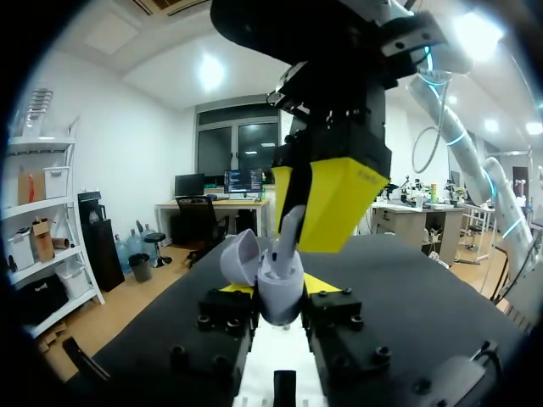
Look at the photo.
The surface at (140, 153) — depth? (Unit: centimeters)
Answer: 187.9
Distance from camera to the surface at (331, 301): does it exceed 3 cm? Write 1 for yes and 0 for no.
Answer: 1
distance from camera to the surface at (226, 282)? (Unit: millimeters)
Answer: 353
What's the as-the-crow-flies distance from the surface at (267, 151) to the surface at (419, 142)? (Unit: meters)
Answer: 2.762
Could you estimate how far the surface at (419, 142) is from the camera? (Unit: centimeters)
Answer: 228.0
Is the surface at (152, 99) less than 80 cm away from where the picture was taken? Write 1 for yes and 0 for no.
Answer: 0
